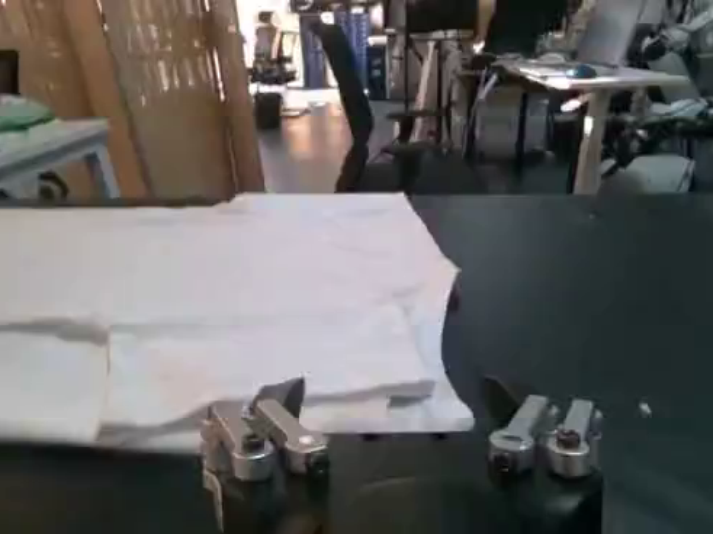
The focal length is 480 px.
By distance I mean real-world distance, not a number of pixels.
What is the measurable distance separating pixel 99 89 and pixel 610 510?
8.432 ft

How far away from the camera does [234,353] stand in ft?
1.042

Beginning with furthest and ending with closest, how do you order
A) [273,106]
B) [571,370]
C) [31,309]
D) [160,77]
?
1. [273,106]
2. [160,77]
3. [31,309]
4. [571,370]

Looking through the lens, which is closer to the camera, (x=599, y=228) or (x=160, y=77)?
(x=599, y=228)

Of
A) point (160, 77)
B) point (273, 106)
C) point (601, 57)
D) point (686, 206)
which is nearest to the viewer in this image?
point (686, 206)

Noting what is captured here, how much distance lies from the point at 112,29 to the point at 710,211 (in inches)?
88.46

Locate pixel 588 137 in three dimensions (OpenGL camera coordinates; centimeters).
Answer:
(75.1, 41.9, -150.2)

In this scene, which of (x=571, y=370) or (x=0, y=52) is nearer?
(x=571, y=370)

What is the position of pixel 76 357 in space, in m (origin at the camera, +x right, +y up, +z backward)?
(-0.188, -0.061, -0.320)

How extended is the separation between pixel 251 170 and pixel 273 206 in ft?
6.214

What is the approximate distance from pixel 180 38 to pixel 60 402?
2366mm

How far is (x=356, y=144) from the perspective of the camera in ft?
5.162

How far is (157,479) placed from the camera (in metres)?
0.236

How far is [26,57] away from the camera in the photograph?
2.199 meters

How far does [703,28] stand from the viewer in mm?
1867

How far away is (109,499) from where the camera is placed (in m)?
0.227

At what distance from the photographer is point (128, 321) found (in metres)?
0.356

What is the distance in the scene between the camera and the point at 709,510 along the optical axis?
7.96 inches

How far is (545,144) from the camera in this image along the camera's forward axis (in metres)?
3.661

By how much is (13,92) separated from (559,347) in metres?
2.180

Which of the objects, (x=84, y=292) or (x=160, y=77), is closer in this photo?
(x=84, y=292)

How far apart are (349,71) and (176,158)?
1170 mm

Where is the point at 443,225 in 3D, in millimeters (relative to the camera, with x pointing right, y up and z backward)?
(90, 43, -488)
